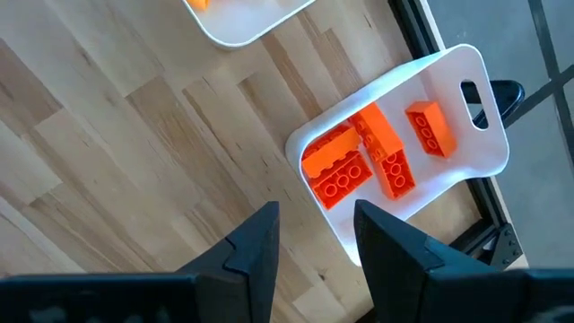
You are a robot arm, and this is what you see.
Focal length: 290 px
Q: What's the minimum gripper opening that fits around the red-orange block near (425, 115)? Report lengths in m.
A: I'd put it at 0.034 meters.
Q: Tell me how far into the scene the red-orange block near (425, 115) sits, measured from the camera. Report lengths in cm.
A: I'd say 31.0 centimeters.
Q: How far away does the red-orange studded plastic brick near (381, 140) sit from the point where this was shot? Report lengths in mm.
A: I'd estimate 280 millimeters.
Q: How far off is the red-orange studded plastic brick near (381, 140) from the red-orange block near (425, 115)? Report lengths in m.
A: 0.070 meters or so.
